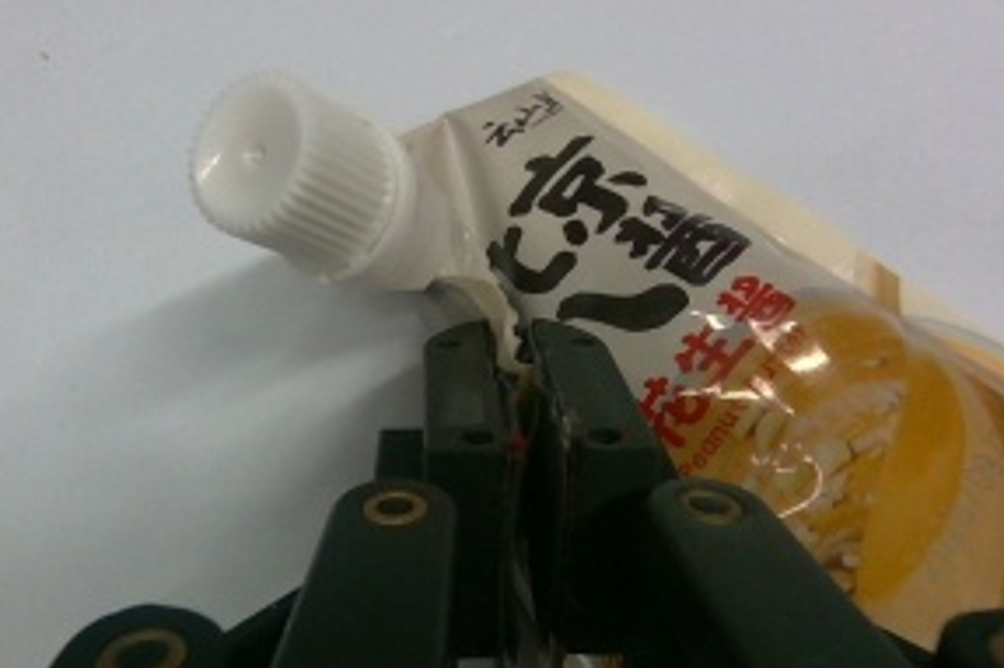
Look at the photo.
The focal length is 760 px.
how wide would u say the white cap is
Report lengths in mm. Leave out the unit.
17

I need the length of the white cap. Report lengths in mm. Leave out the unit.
25

